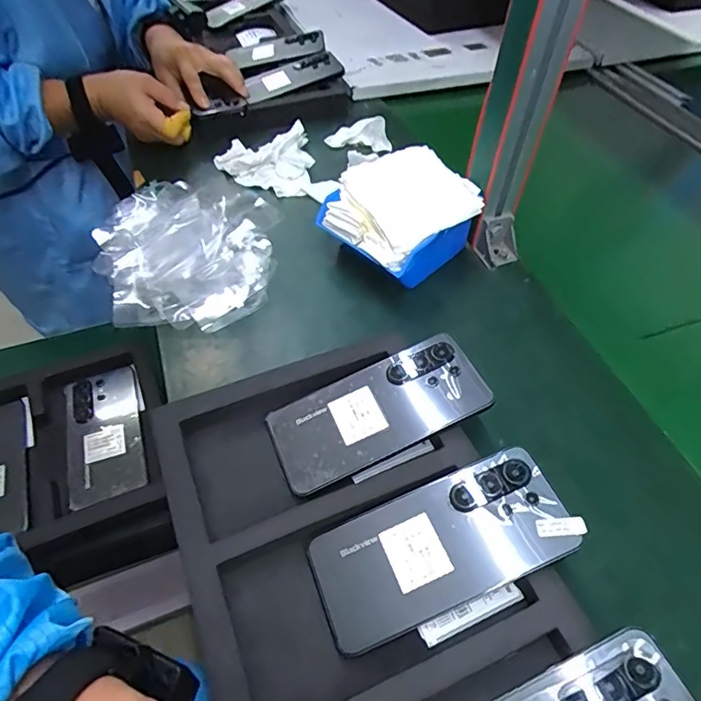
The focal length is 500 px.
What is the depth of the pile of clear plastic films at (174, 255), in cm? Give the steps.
Edge pixels: (95, 261), (275, 261)
Actual size parallel to the image plane ≈ 19.2 cm
Size in pixels = 275 − 95 = 180 px
Distance = focal length × actual size / size in pixels = 500 × 19.2 / 180 = 53.3 cm
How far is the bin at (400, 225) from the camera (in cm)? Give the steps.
Edge pixels: (347, 169), (461, 249)
Actual size parallel to the image plane ≈ 14.8 cm
Size in pixels = √((461 − 347)² + (249 − 169)²) = 139 px
Distance = focal length × actual size / size in pixels = 500 × 14.8 / 139 = 53.2 cm
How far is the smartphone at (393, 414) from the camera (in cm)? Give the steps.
Edge pixels: (279, 460), (475, 368)
Actual size parallel to the image plane ≈ 17.1 cm
Size in pixels = √((475 − 279)² + (460 − 368)²) = 217 px
Distance = focal length × actual size / size in pixels = 500 × 17.1 / 217 = 39.4 cm
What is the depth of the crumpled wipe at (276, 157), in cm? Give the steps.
Edge pixels: (213, 160), (339, 186)
Actual size parallel to the image plane ≈ 16.5 cm
Size in pixels = √((339 − 213)² + (186 − 160)²) = 129 px
Distance = focal length × actual size / size in pixels = 500 × 16.5 / 129 = 64.0 cm
